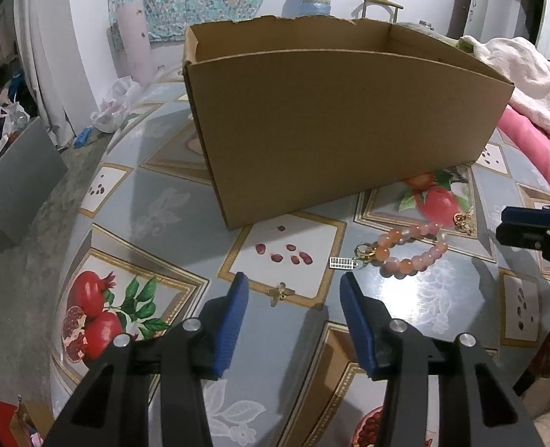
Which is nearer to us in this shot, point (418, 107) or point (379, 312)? I'd say point (379, 312).
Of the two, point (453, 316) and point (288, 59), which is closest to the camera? Point (288, 59), I think.
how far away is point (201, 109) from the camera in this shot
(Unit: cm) Approximately 9.3 centimetres.
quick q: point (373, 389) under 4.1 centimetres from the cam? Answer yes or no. No.
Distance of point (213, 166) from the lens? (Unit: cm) Around 12.0 centimetres.
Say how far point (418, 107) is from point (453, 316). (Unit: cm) The distance is about 13.8 centimetres.
